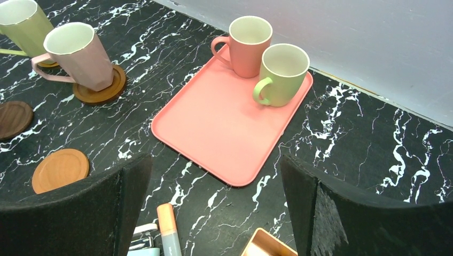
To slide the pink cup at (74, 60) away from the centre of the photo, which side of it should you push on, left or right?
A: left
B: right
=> B: right
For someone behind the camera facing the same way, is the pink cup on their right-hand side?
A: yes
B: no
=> B: no
